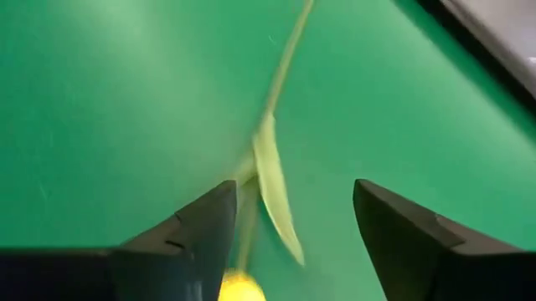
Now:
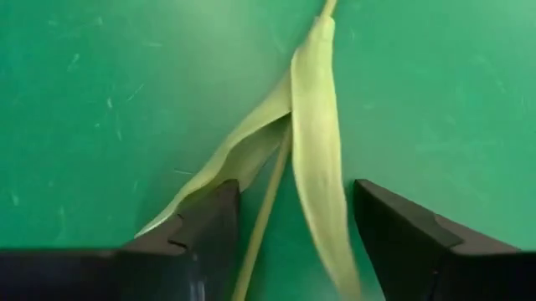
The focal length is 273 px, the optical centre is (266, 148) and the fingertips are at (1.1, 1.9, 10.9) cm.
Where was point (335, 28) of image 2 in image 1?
[276, 120]
